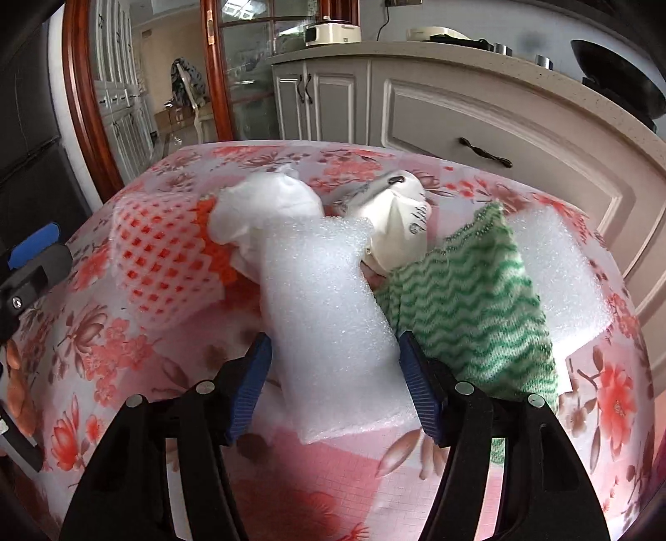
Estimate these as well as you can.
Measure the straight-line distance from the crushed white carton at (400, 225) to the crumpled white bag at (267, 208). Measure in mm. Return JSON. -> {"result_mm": 82}
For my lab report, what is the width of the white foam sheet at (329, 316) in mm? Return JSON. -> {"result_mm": 53}
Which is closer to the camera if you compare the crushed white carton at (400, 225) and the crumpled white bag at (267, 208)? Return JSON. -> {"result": "crumpled white bag"}
